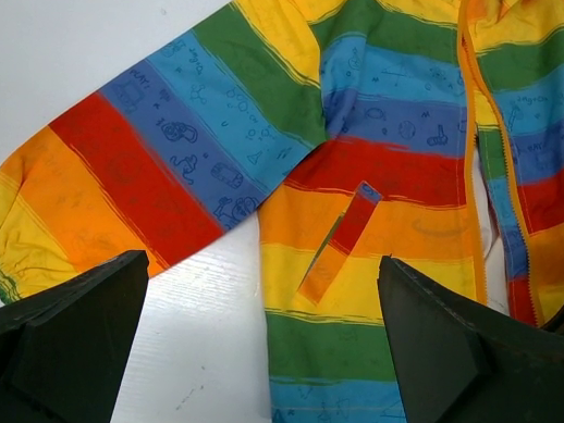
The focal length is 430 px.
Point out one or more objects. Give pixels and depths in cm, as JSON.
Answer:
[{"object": "jacket", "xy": [387, 147], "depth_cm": 42.7}]

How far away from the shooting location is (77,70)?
393 millimetres

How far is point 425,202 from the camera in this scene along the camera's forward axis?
420mm

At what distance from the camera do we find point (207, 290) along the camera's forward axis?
14.43 inches

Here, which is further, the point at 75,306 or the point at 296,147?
the point at 296,147

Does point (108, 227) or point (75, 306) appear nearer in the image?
point (75, 306)

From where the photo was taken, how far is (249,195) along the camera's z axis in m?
0.384

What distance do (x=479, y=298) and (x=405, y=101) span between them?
20.6cm

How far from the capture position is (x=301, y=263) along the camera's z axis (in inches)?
14.94

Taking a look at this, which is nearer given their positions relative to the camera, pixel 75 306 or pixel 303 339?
pixel 75 306

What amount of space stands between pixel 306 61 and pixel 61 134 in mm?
241

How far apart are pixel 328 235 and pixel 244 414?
0.170 m

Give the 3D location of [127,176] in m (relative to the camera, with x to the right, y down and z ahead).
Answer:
(-0.135, -0.031, 0.374)

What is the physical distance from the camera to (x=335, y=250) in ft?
1.290

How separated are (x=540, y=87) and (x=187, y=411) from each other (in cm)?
49.7

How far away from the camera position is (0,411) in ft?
0.236

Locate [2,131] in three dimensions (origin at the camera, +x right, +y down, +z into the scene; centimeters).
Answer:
(-24.4, -7.0, 36.8)

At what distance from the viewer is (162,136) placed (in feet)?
1.268
